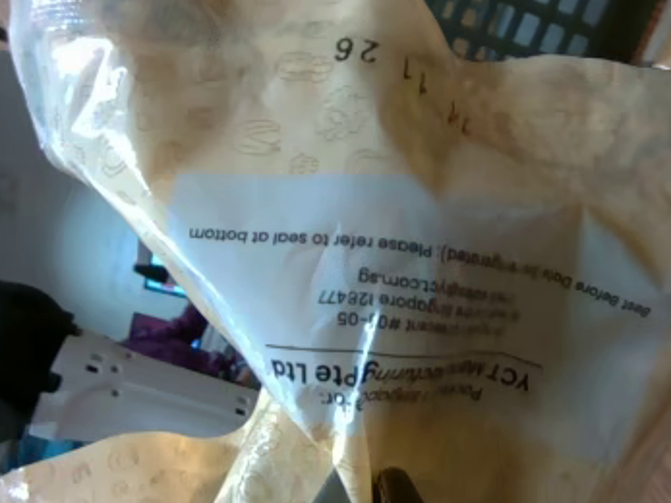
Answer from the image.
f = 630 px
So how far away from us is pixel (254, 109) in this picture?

0.116 metres

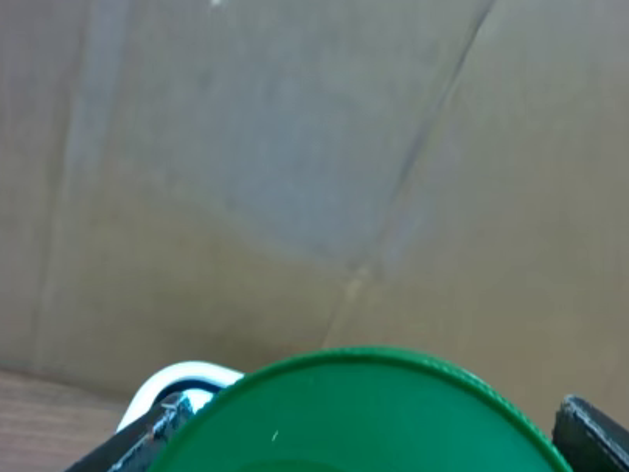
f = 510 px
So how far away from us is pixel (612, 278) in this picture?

0.254 metres

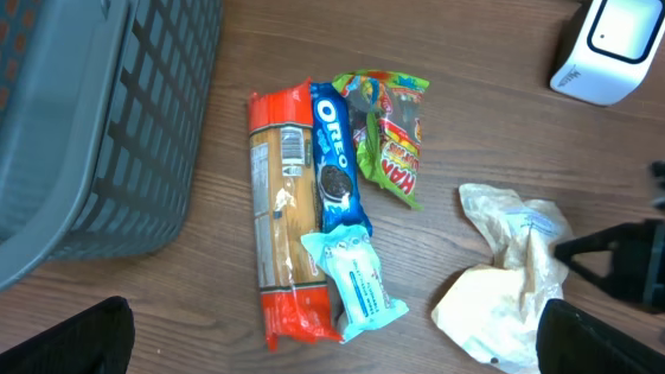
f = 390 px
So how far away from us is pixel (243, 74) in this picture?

0.509 metres

